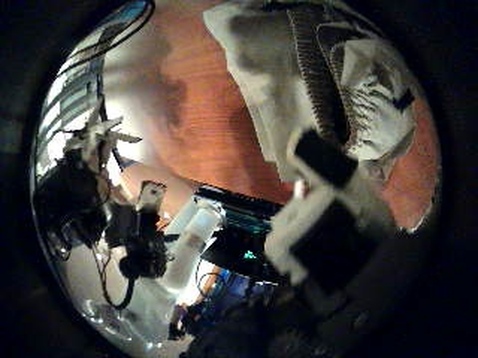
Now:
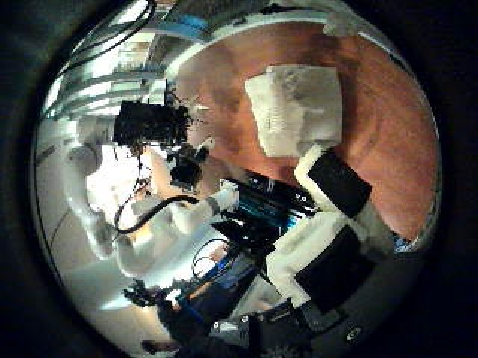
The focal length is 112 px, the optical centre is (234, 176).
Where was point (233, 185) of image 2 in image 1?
[214, 203]
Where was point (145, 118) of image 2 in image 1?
moved
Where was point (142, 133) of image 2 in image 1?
moved
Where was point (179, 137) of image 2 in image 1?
moved
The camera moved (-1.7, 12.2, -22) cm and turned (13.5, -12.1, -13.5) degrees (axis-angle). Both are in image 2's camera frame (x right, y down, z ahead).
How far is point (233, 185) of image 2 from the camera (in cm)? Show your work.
In image 1: (214, 203)
Lens distortion: small
Corrected for the turn = (214, 203) rotated by (-13.5, 12.1, 13.5) degrees = (228, 229)
Parallax in y = 229 − 185 = 44 px
Pixels from centre = 229 − 176 = 53 px
Depth = (focal length × move down − pixels from centre × move ahead) ÷ parallax = (112 × 12.2 − 53 × (-22)) ÷ 44 = (1366.4 − (-1166)) ÷ 44 = 2532.4 ÷ 44 = 57.6 cm
